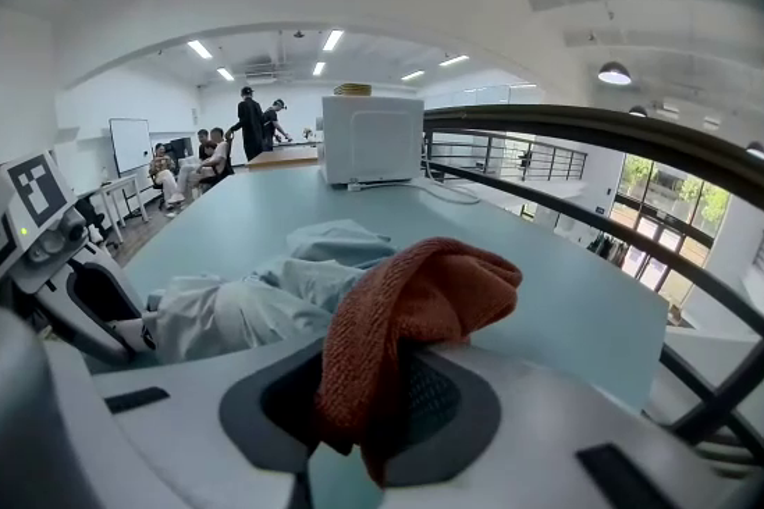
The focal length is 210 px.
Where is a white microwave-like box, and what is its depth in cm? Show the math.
Pixel: (372, 139)
Opposite edges: (370, 96), (370, 182)
Apparent size = 182 − 96 = 86 px
Real size ≈ 24.6 cm
Depth = focal length × real size ÷ apparent size = 210 × 24.6 ÷ 86 = 60.1 cm
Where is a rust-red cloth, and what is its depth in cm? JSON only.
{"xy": [402, 327], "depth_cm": 8.5}
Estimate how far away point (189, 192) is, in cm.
293.9
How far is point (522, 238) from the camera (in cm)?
33.6
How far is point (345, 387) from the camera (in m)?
0.07
